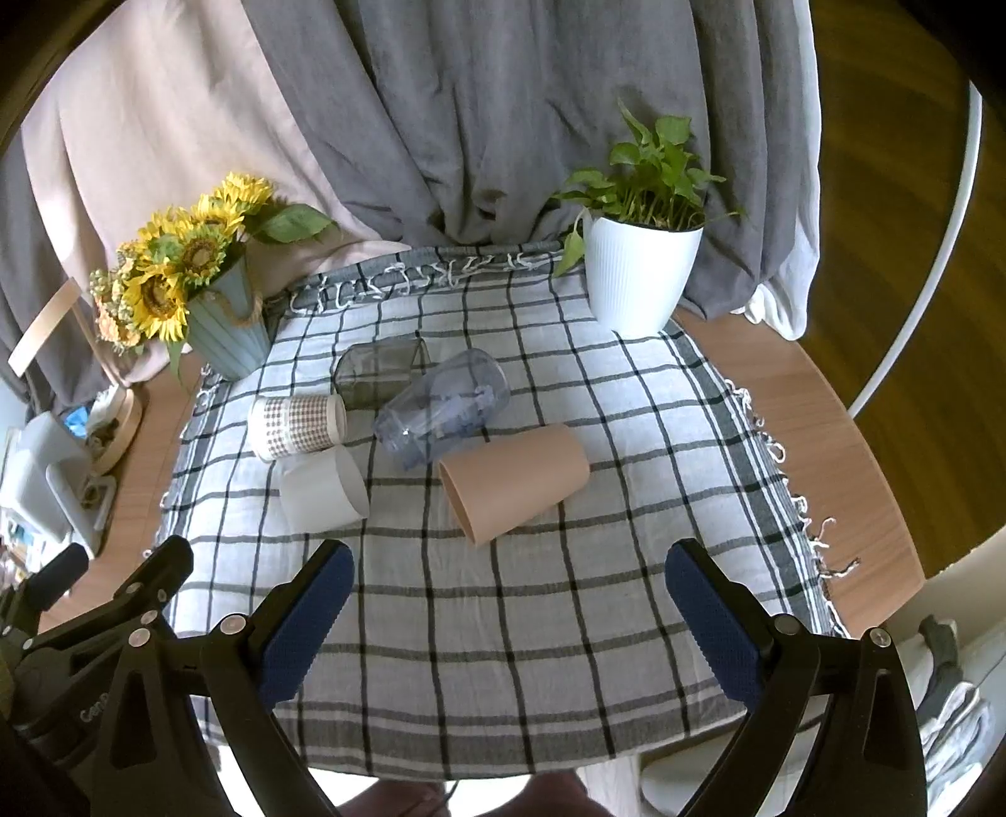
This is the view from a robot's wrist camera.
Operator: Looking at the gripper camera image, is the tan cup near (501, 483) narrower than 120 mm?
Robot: Yes
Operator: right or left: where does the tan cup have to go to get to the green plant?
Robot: right
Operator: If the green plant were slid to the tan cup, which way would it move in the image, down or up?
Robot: down
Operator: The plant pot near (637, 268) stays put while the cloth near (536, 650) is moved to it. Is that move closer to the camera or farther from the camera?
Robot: farther
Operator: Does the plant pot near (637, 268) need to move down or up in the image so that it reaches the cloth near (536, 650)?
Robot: down
